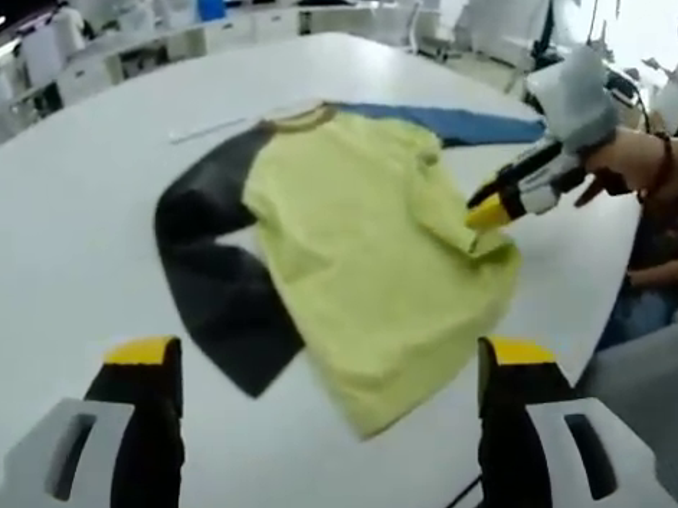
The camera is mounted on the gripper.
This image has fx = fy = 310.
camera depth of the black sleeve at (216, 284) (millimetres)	249
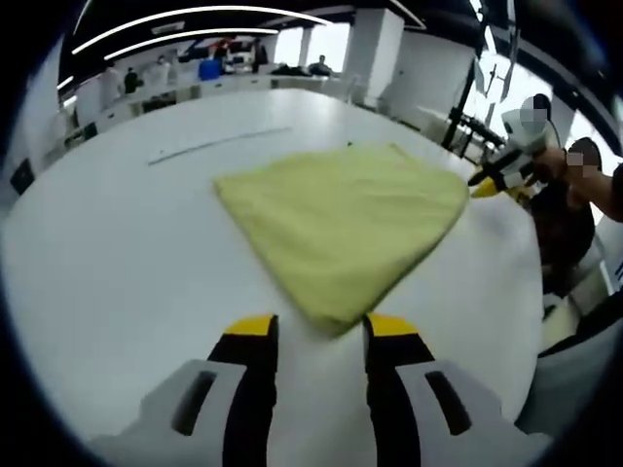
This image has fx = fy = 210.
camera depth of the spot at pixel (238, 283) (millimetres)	137
